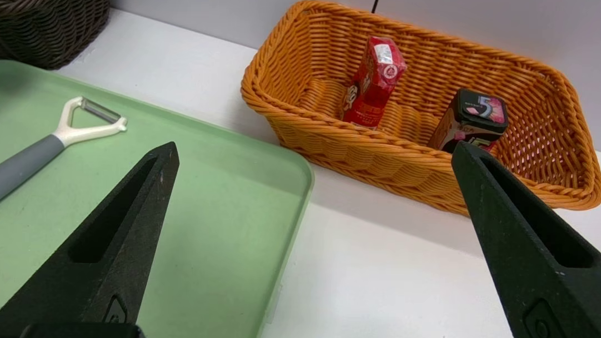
What's the distance to point <327, 212> from the camera position?
33.7 cm
In terms of distance to the camera, which is greater: point <561, 302> or point <199, 111>?
point <199, 111>
Camera-to-point <106, 60> range?
42.0 cm
i need the depth for point <371, 297>
29.2 cm
Which is farther away in this picture, point <85, 104> or point <238, 240>?
point <85, 104>
